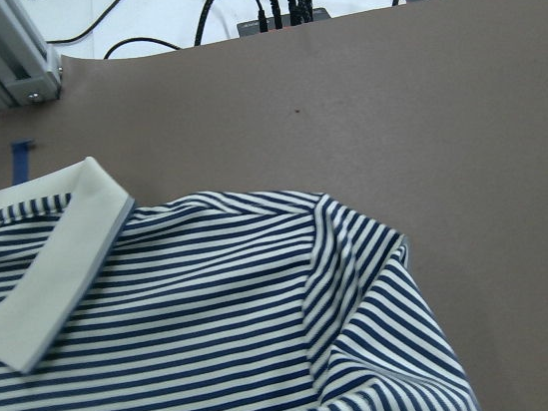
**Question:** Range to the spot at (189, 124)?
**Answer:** About 12.2 in from the camera.

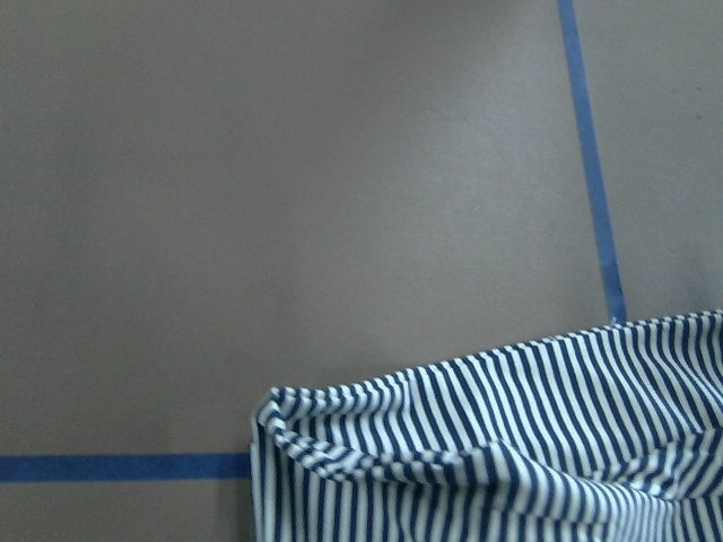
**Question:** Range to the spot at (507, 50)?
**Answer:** About 11.6 in from the camera.

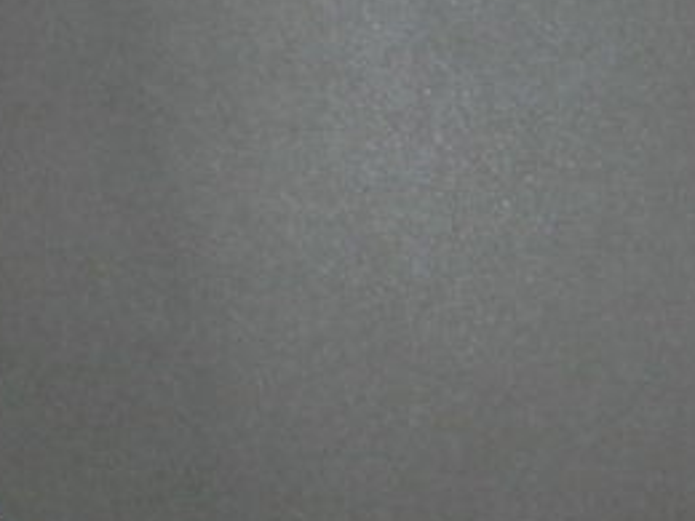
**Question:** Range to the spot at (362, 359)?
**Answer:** About 7.3 in from the camera.

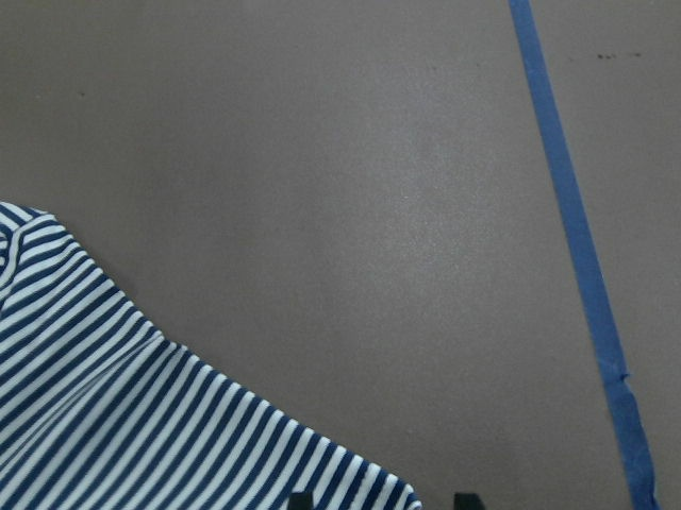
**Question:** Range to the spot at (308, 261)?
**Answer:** About 7.8 in from the camera.

